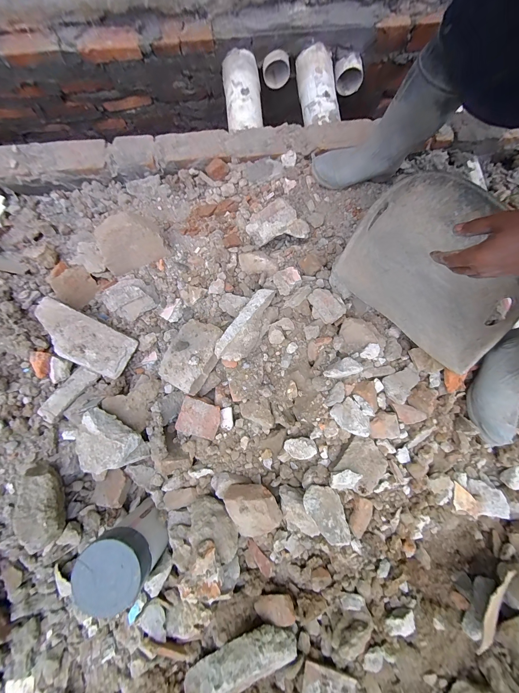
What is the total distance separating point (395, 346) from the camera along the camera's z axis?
2.082 ft

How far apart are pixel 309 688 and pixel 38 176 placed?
1351 mm

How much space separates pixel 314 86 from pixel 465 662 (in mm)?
1502

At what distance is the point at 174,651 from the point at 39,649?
292mm

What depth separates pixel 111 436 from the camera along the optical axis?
517 mm

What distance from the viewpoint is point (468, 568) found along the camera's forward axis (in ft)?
1.86

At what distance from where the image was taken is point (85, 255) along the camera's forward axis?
0.68 metres

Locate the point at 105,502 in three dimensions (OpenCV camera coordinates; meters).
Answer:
(-0.348, 0.353, 0.605)

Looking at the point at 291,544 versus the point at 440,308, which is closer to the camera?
the point at 291,544

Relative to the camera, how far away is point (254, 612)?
0.52 meters

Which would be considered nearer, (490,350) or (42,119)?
(490,350)

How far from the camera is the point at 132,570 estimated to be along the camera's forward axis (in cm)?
46.1

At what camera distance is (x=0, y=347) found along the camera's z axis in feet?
2.02

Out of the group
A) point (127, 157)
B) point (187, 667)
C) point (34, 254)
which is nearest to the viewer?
point (187, 667)

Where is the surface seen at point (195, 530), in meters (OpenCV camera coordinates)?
(-0.123, 0.354, 0.517)

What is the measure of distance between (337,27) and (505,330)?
3.493ft

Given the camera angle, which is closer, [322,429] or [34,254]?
[322,429]

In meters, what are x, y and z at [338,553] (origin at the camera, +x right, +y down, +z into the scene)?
(0.156, 0.406, 0.524)

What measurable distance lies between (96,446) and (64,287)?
388mm

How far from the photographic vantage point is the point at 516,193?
760 mm

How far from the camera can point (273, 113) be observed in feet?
3.58

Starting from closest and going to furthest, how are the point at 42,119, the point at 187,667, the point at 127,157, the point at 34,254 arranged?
the point at 187,667 → the point at 34,254 → the point at 127,157 → the point at 42,119

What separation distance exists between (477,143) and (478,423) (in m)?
0.81
